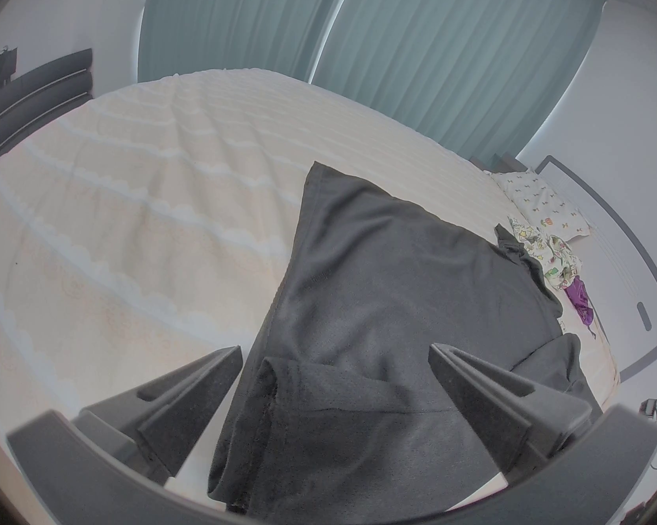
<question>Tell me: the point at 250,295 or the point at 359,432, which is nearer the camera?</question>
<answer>the point at 359,432</answer>
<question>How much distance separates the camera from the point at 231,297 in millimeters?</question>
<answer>approximately 128 millimetres</answer>
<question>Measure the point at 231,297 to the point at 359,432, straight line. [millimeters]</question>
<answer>approximately 111 millimetres</answer>
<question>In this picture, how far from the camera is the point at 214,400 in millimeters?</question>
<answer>approximately 69 millimetres</answer>
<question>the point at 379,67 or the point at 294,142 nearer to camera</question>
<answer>the point at 294,142</answer>
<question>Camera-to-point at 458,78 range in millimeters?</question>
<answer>approximately 916 millimetres</answer>
